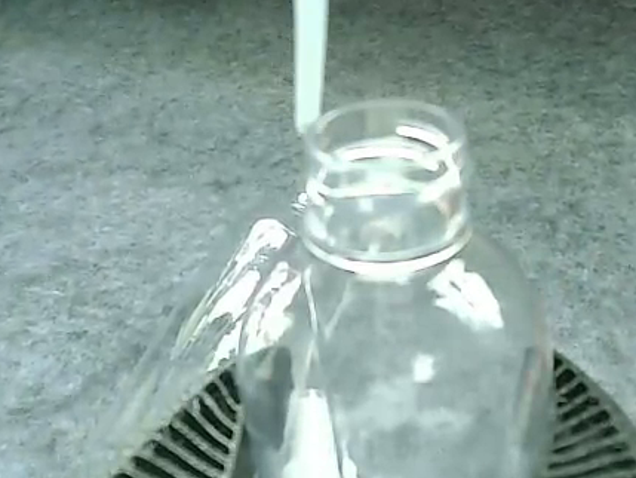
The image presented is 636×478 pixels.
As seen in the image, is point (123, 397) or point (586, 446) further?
point (123, 397)

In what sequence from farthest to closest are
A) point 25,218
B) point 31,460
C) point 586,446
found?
point 25,218, point 31,460, point 586,446

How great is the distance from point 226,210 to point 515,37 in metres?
0.17

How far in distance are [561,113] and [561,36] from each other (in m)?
0.06

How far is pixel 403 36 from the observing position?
0.33m

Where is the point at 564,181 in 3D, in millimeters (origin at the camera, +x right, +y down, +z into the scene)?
(96, -22, 256)

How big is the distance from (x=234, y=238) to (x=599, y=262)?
13.5 centimetres

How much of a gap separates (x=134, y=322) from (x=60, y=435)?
0.04m

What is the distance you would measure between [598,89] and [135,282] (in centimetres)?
21.0

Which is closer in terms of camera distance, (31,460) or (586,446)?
(586,446)

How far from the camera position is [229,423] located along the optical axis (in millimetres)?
103

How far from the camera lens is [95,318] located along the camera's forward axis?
0.24 meters

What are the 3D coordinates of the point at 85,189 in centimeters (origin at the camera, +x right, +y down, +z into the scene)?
(-9.8, -2.1, 29.0)

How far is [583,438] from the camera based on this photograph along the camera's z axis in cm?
9.5

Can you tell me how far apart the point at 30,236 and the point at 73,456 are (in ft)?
0.33

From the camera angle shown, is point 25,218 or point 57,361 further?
point 25,218

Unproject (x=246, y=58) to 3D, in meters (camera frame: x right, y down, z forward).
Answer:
(-0.036, -0.090, 0.337)

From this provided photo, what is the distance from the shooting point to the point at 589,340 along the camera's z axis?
21.1 centimetres

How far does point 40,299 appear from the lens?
254 mm

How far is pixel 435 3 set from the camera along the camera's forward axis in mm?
347

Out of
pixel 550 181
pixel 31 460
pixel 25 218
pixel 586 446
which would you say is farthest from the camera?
pixel 25 218

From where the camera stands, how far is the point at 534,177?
0.851 feet

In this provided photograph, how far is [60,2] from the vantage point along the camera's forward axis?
396mm
